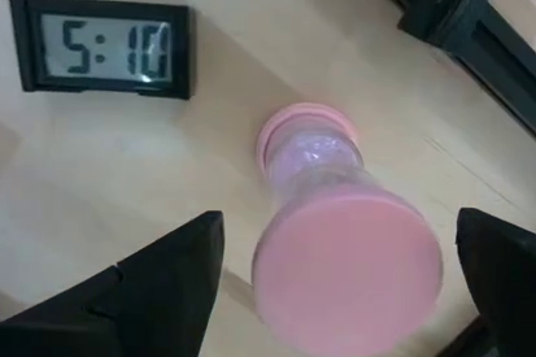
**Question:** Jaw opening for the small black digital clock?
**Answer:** 0.033 metres

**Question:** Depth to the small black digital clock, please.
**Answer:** 0.158 metres

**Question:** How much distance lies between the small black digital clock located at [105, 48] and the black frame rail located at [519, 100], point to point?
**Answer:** 0.166 metres

